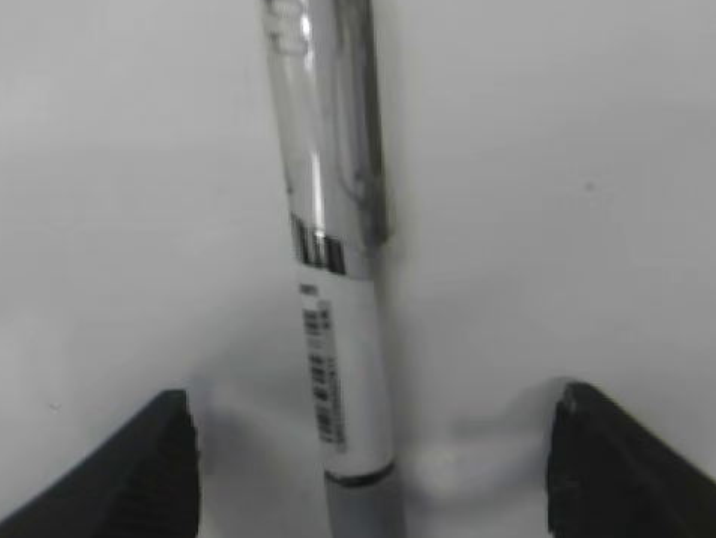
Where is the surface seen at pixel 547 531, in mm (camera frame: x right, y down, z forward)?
(32, 44, 125)

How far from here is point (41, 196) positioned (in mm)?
121

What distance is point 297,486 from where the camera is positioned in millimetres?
127

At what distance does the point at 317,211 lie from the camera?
0.109m

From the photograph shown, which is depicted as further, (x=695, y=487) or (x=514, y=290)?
(x=514, y=290)

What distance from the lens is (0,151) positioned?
12.0 cm

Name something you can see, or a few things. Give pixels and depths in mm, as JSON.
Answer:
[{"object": "pen", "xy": [336, 299], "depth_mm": 111}]

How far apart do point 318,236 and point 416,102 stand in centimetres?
2.6

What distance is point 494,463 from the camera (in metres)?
0.124

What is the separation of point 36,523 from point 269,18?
7.2 centimetres

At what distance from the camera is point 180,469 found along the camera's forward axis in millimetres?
108

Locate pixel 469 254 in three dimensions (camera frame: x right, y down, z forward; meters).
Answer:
(0.018, -0.002, 0.117)

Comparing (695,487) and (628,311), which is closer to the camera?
(695,487)

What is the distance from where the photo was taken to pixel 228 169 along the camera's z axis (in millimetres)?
118

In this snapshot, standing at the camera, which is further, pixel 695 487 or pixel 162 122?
pixel 162 122

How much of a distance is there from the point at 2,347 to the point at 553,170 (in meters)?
0.095

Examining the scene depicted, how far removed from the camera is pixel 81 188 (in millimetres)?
120

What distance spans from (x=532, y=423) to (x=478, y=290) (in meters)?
0.024
